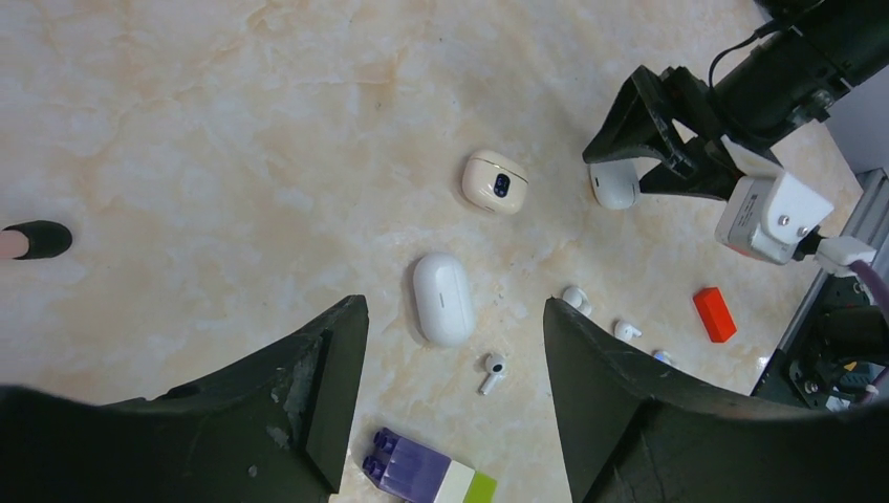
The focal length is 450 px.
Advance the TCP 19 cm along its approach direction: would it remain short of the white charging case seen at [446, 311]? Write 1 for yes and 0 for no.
0
